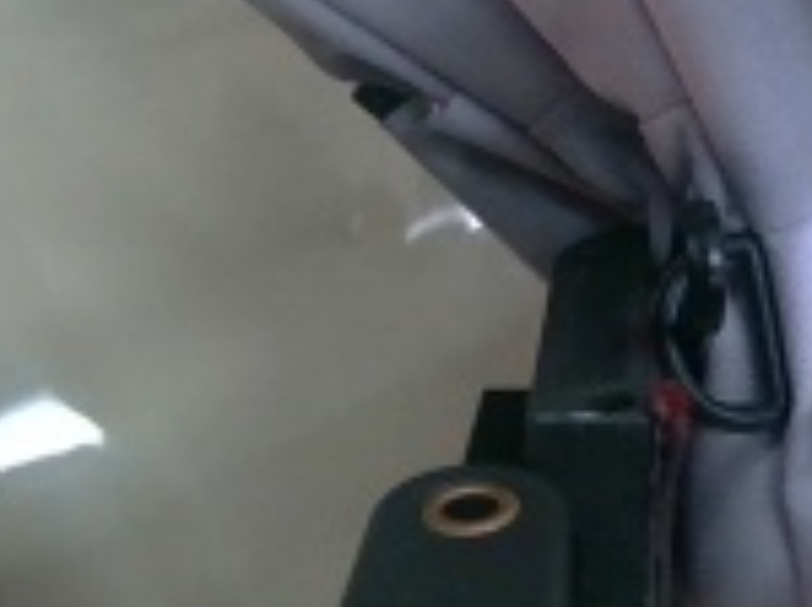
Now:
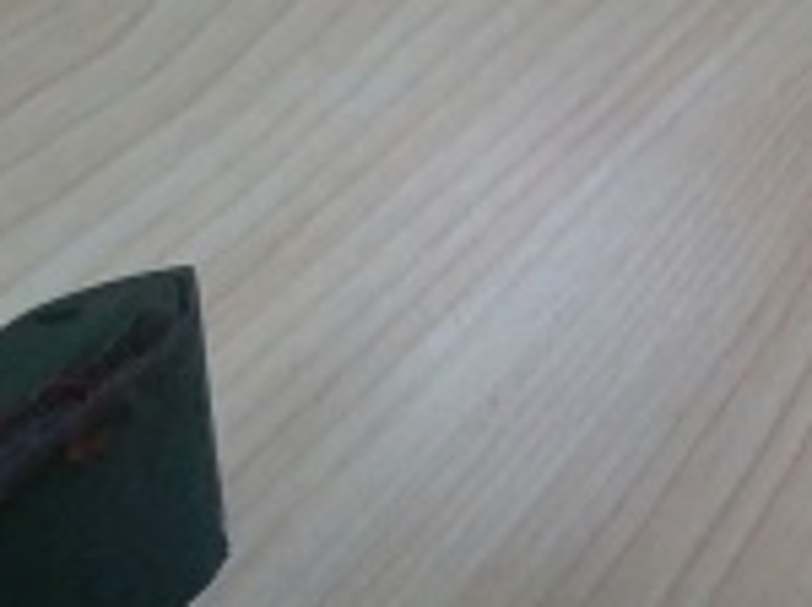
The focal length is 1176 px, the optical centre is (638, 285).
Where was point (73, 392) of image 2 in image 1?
on the gripper
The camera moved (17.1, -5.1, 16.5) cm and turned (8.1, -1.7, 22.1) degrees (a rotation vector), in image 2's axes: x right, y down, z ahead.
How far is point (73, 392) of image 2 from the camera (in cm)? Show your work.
In image 1: it moves with the camera, so can't triangulate
Depth by eye ≈ 7.2 cm
